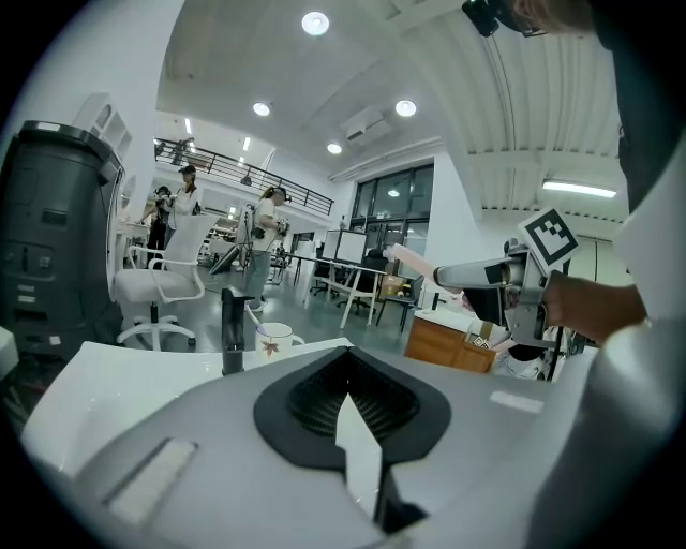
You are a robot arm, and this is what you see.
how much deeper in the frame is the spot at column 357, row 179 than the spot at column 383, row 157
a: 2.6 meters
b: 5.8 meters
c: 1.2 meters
c
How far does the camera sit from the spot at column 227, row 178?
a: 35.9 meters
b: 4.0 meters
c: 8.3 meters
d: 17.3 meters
b
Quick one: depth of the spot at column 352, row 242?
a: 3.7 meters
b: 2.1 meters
b
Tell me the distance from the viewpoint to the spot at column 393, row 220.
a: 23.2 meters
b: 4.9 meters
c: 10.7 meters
b
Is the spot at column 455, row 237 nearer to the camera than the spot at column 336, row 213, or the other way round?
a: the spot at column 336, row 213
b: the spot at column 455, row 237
b
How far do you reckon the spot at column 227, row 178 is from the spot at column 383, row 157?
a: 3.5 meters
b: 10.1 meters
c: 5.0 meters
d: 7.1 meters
c
